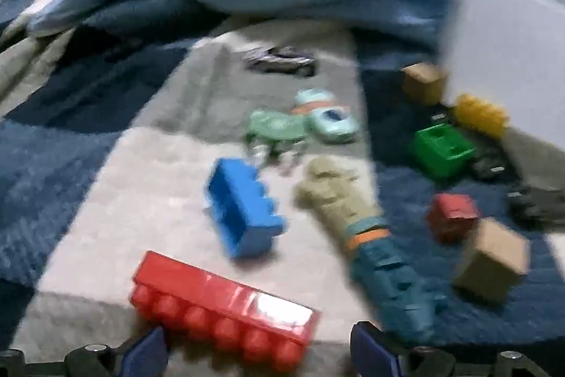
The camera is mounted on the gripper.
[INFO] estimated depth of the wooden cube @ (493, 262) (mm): 170
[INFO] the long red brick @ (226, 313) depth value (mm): 144
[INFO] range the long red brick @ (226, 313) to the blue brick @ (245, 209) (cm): 5
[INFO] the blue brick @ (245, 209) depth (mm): 180
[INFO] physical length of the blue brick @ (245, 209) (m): 0.05
